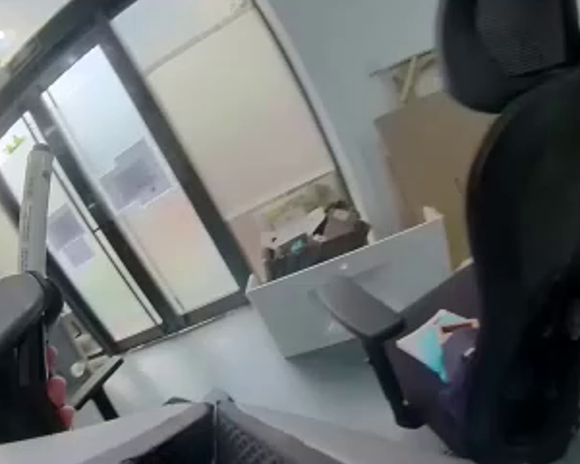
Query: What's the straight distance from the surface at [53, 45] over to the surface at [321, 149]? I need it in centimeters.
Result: 236.2
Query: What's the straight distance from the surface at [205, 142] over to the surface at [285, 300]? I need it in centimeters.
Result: 140.2
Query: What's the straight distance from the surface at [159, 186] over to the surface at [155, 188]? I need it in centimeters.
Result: 4.1
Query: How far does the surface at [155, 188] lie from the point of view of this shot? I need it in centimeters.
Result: 233.1
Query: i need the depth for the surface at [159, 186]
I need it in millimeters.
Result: 2328
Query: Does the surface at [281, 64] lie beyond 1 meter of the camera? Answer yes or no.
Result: yes
